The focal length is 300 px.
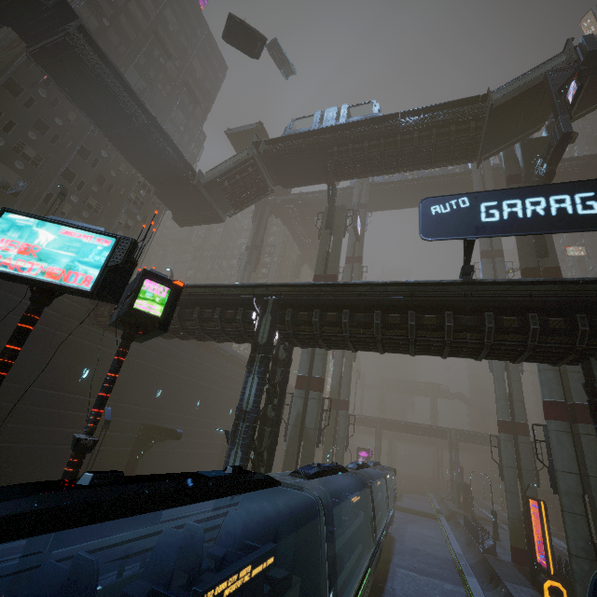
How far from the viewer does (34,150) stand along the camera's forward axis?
2597 centimetres

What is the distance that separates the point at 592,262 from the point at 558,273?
51.4 m

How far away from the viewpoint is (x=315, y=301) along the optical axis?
533 inches

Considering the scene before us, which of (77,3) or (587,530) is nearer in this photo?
(587,530)

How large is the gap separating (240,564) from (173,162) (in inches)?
1188

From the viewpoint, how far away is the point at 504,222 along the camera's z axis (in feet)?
32.8

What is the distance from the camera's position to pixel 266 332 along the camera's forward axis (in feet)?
47.1

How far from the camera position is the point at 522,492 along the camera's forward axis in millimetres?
23656

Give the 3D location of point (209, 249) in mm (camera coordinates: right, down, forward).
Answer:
(-23259, -12787, 77938)

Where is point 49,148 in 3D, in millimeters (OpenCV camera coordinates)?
(-22499, -13550, 27016)

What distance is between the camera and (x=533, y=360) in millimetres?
11734

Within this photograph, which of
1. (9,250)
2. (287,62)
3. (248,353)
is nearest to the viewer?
(9,250)

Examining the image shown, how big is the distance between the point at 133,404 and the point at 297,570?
2049cm

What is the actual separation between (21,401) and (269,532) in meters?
16.6

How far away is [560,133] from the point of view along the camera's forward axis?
1833cm

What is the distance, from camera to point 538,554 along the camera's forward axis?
755 inches

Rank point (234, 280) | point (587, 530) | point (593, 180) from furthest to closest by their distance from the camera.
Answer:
1. point (234, 280)
2. point (587, 530)
3. point (593, 180)

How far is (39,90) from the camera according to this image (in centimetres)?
2494

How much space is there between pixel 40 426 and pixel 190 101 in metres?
42.9

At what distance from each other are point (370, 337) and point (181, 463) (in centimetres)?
2379

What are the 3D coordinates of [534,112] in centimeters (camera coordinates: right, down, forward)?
(1851, -1456, 2336)

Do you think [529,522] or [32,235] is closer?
[32,235]

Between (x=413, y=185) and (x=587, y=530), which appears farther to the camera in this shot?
(x=413, y=185)
